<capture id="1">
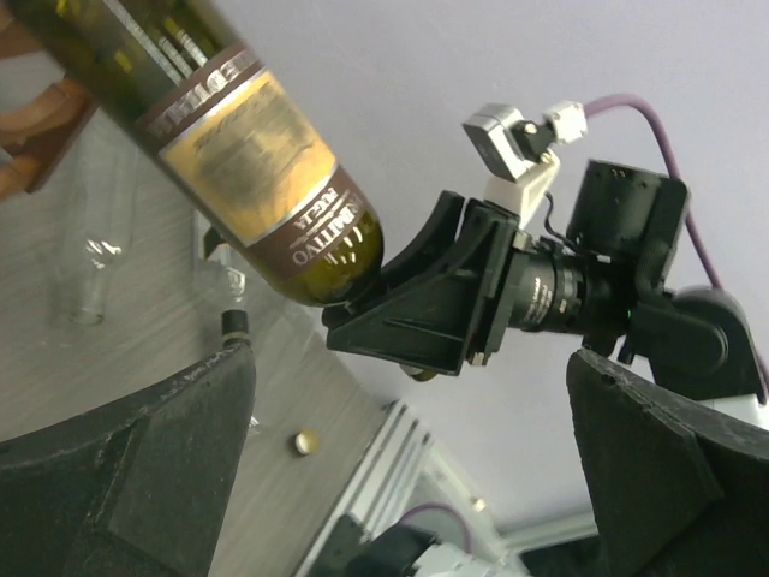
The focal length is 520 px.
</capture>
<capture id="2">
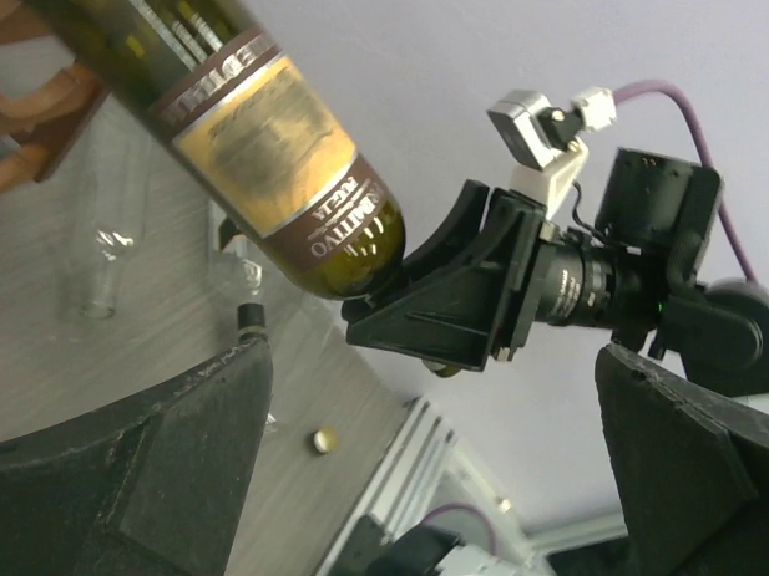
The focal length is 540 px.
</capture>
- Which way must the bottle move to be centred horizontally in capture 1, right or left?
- right
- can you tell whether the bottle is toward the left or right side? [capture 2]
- left
